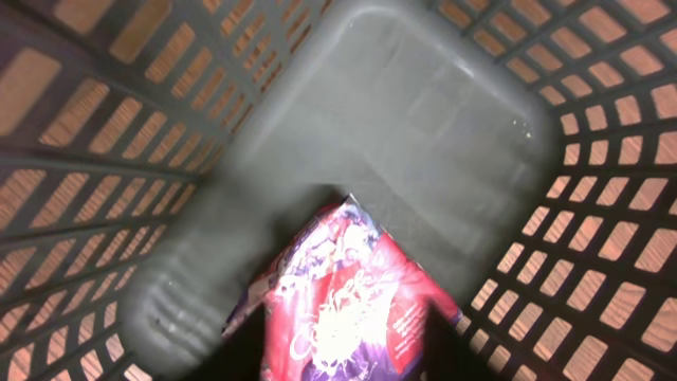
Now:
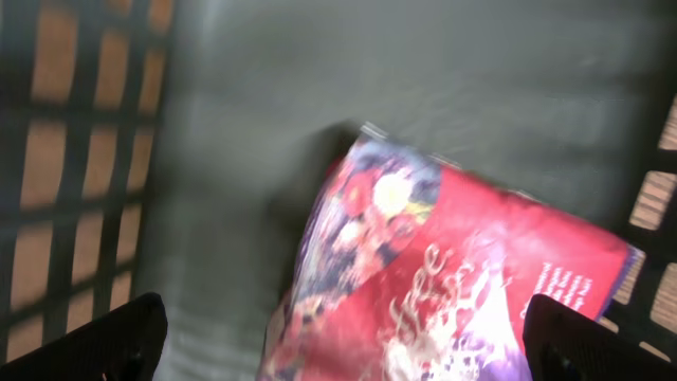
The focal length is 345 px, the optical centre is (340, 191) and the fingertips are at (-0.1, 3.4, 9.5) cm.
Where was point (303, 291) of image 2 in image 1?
[287, 271]
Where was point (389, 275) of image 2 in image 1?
[336, 277]
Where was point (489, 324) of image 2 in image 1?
[378, 323]
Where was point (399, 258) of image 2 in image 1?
[344, 270]
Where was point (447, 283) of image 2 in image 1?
[362, 293]
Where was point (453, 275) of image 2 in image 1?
[366, 290]
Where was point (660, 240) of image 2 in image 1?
[480, 316]
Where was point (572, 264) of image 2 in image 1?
[427, 307]
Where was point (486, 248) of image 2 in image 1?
[388, 283]
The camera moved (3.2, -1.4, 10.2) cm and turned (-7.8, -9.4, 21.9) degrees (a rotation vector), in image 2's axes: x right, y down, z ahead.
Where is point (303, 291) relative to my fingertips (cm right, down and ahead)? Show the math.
Same point in image 1: (287, 271)
Lens distortion: small
Corrected for the turn = (287, 271) rotated by (7.8, 9.4, -21.9) degrees = (367, 226)
Disparity in y = 226 − 291 = -65 px
Pixels from centre = 226 − 191 = 35 px
Depth = (focal length × move down − pixels from centre × move ahead) ÷ disparity = (345 × (-1.4) − 35 × 10.2) ÷ (-65) = (-483 − 357) ÷ (-65) = -840 ÷ (-65) = 12.9 cm
Right of the camera = (x − centre x) × depth ÷ focal length = (303 − 340) × 12.9 ÷ 345 = -1.4 cm
Down from the camera = (y − centre y) × depth ÷ focal length = (291 − 191) × 12.9 ÷ 345 = 3.7 cm
From the fingertips = (right, down, depth) − fingertips = (-1.4, 3.7, 12.9) − (-0.1, 3.4, 9.5) = (-1.3, 0.3, 3.4) cm
Between the fingers? no
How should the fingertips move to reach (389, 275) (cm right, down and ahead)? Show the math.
Same point in image 1: (336, 277)
Lens distortion: small
Corrected for the turn = (336, 277) rotated by (7.8, 9.4, -21.9) degrees = (415, 215)
Disparity in y = 215 − 275 = -60 px
Pixels from centre = 215 − 191 = 24 px
Depth = (focal length × move down − pixels from centre × move ahead) ÷ disparity = (345 × (-1.4) − 24 × 10.2) ÷ (-60) = (-483 − 244.8) ÷ (-60) = -727.8 ÷ (-60) = 12.1 cm
Right of the camera = (x − centre x) × depth ÷ focal length = (389 − 340) × 12.1 ÷ 345 = 1.7 cm
Down from the camera = (y − centre y) × depth ÷ focal length = (275 − 191) × 12.1 ÷ 345 = 2.9 cm
From the fingertips = (right, down, depth) − fingertips = (1.7, 2.9, 12.1) − (-0.1, 3.4, 9.5) = (1.8, -0.5, 2.6) cm
Between the fingers? no
